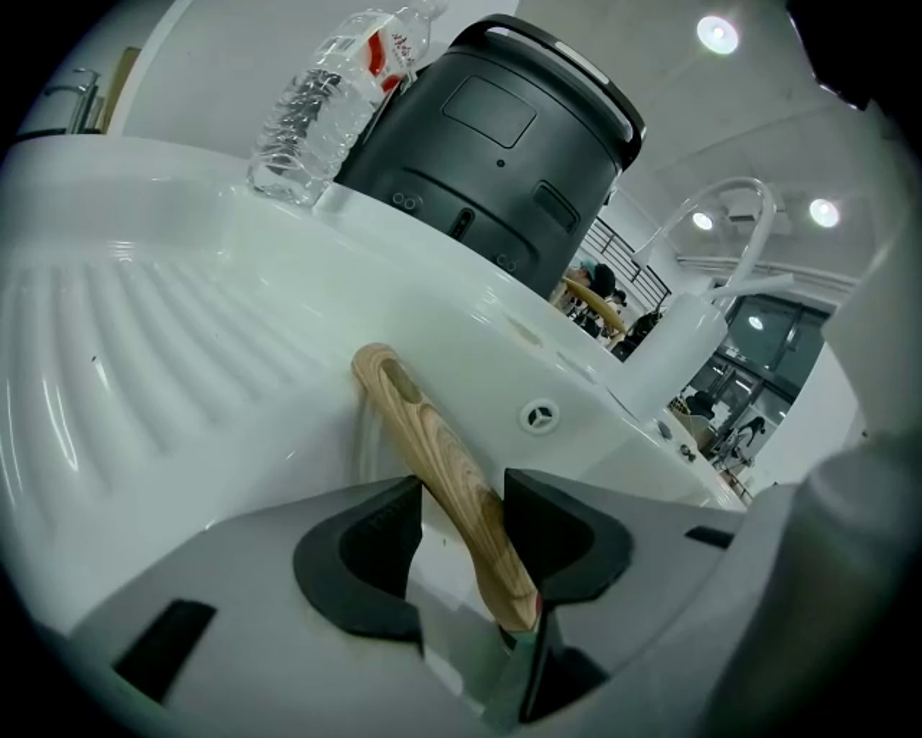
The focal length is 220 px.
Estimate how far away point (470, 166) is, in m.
0.334
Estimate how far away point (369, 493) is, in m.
0.071
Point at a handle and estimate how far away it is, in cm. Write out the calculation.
Location: (432, 461)
Edges: (435, 498), (482, 471)
Apparent span = √((482 - 435)² + (498 - 471)²) = 54 px
Physical span ≈ 2.4 cm
Depth = focal length · physical span / apparent span = 220 · 2.4 / 54 = 9.8 cm
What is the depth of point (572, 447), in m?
0.144
